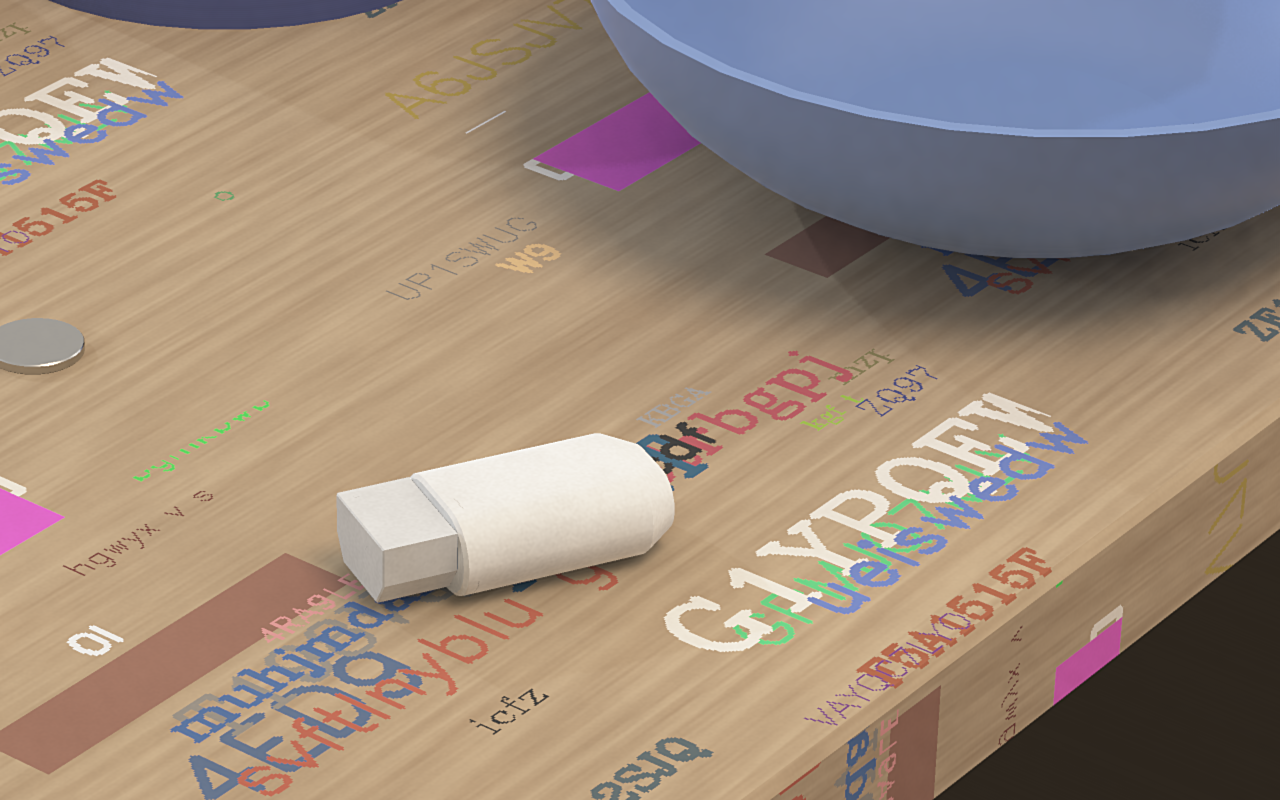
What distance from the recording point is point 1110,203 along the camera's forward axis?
3.070 ft

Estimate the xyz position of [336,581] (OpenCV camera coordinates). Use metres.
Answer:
(-0.052, 0.031, 0.879)

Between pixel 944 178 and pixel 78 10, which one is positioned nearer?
pixel 944 178

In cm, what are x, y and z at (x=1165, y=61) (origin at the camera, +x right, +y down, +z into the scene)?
(10.8, -6.9, 105.1)

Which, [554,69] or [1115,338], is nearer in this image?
[1115,338]

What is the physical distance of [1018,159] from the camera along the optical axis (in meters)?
0.925

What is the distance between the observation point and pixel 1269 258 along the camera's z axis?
0.989 meters

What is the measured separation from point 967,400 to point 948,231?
34 millimetres

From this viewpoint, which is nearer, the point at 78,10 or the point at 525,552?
the point at 525,552

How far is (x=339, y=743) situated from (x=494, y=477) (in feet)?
0.214

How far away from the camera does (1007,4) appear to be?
1.065 meters

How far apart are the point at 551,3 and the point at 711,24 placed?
5.6 centimetres

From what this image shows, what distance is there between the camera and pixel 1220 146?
36.58 inches

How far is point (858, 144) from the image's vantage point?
932 mm

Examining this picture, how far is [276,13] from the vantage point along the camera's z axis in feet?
3.495

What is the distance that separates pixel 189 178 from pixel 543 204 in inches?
2.76

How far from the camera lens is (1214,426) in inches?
36.71

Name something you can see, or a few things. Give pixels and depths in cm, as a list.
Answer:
- coin (39, 346): 94.3 cm
